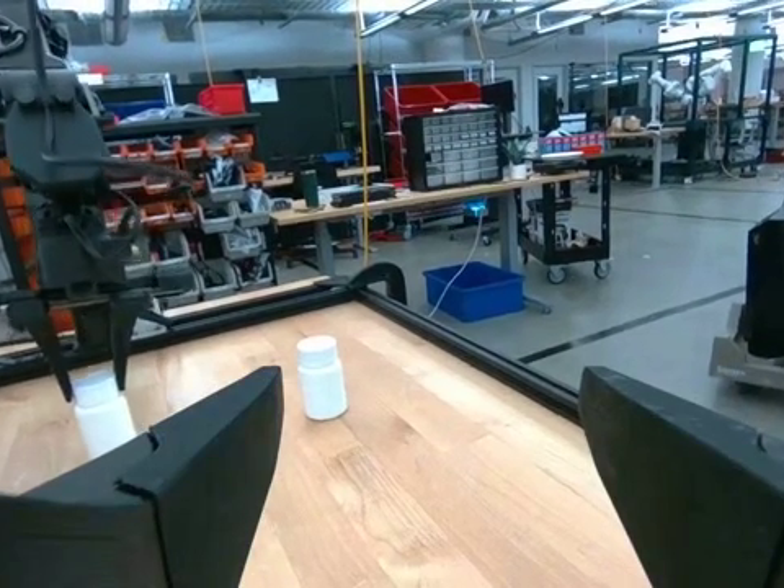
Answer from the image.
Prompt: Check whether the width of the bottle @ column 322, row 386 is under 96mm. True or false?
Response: true

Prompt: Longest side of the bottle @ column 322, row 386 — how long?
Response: Around 76mm long.

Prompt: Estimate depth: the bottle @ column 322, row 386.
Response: 475mm or so.

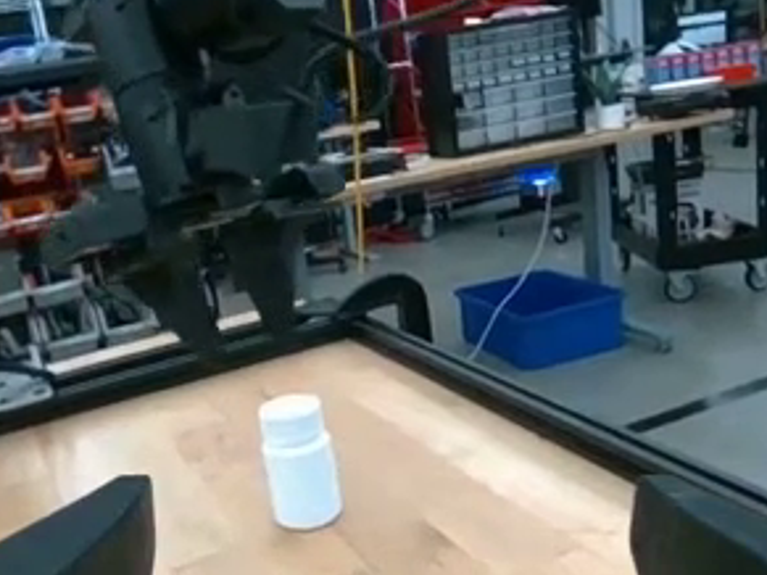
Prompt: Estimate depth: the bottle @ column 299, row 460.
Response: 474mm or so.

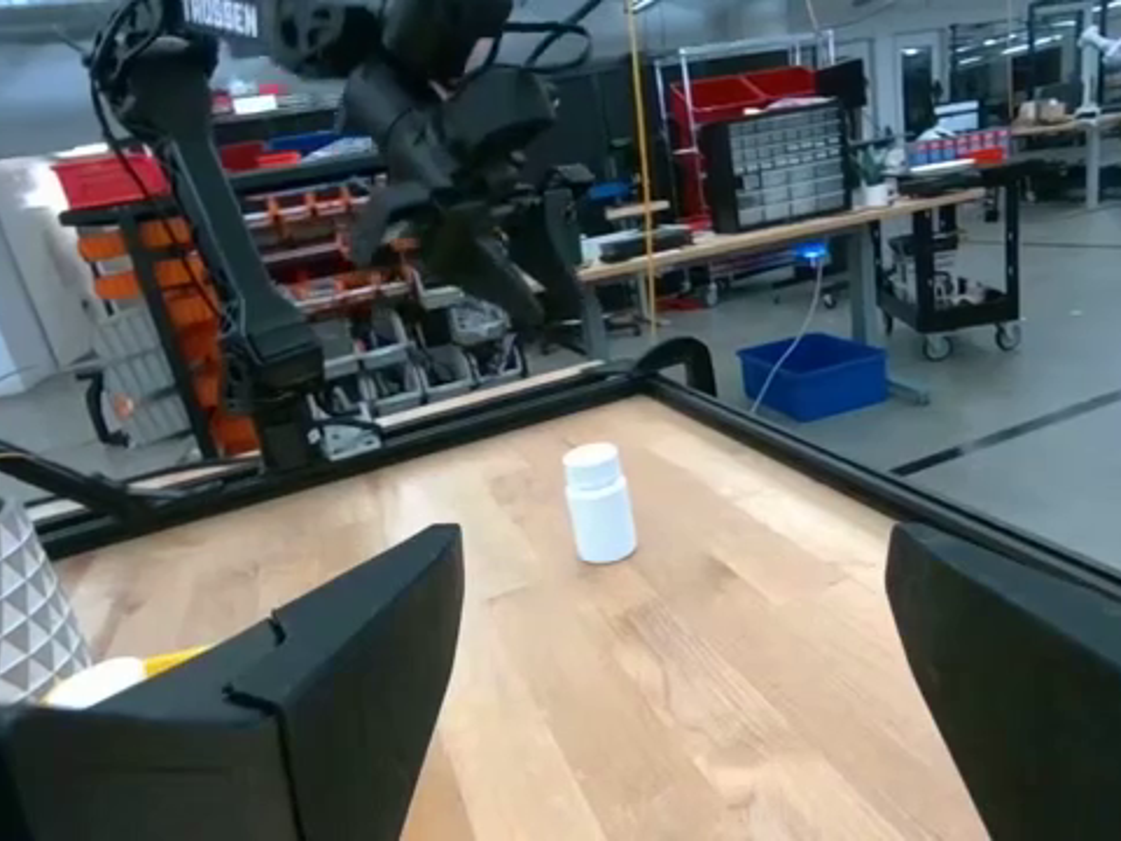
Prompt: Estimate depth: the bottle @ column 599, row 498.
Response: 473mm or so.

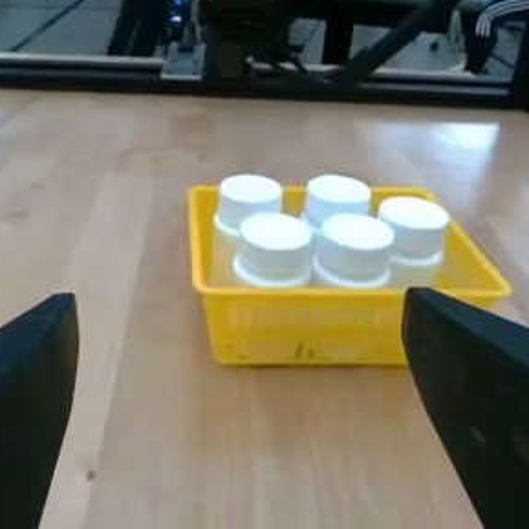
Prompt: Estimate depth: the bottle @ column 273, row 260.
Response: 290mm or so.

